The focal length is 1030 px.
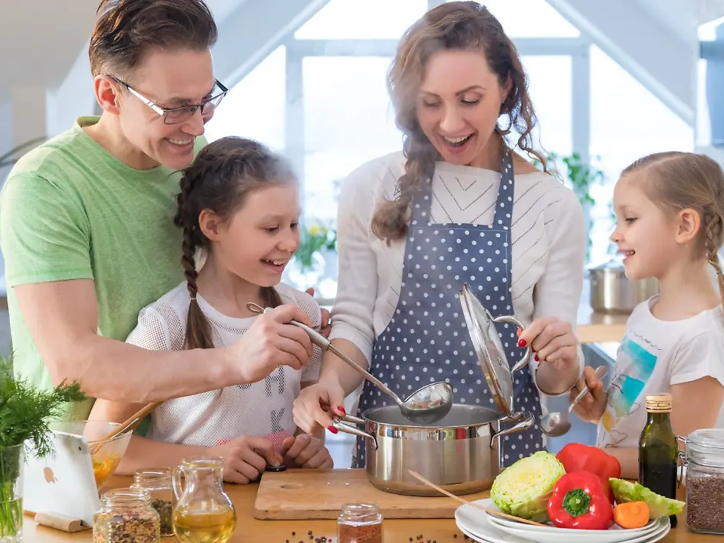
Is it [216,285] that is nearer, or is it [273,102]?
[216,285]

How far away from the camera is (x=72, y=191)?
1.56 m

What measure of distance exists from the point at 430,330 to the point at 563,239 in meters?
0.28

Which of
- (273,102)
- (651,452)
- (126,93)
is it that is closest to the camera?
(651,452)

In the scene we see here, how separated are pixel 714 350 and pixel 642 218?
27cm

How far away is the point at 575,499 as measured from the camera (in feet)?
3.79

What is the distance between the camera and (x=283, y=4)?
17.1ft

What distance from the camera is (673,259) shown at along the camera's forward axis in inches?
69.9

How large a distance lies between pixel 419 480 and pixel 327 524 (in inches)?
5.1

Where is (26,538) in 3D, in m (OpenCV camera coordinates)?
(-0.41, 0.32, 1.27)

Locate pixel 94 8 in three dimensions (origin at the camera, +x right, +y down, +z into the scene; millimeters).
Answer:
(-911, -897, 3558)

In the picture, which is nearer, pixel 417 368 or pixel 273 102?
pixel 417 368

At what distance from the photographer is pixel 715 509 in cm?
121

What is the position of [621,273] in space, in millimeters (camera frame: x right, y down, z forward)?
(902, 7, 3543)

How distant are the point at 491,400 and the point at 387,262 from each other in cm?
30

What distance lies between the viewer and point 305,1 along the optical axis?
5189 mm

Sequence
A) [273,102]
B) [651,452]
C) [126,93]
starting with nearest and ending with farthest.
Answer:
[651,452] < [126,93] < [273,102]

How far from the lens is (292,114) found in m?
5.28

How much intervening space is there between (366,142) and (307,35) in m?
0.65

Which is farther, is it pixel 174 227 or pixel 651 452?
pixel 174 227

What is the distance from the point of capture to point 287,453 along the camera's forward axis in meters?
1.56

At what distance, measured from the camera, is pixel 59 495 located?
130 cm

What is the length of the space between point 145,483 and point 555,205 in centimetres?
86
